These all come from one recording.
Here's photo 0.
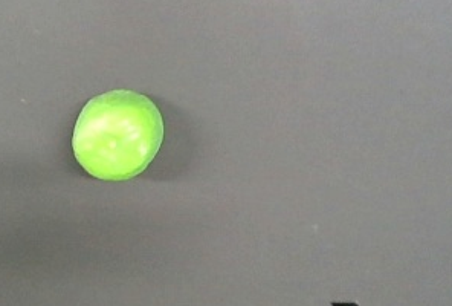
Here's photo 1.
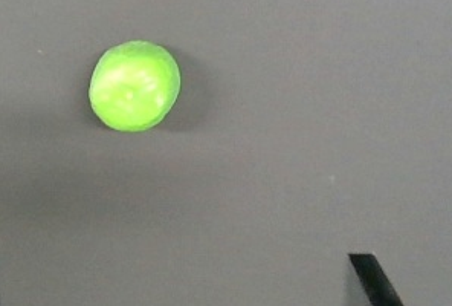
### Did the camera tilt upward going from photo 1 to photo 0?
Yes

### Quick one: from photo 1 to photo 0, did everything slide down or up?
Down

